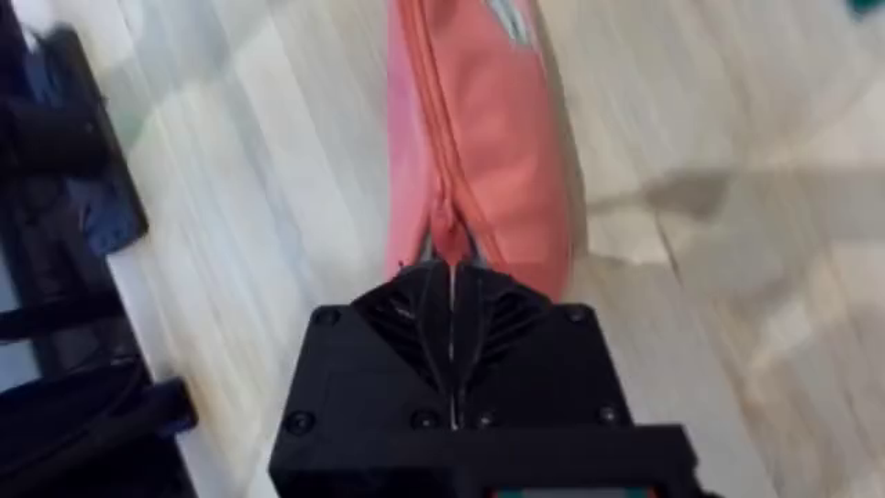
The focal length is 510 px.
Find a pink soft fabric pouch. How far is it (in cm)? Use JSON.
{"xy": [477, 184], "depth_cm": 22.2}
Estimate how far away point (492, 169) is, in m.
0.223
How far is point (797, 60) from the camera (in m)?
0.237
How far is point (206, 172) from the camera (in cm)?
40.2
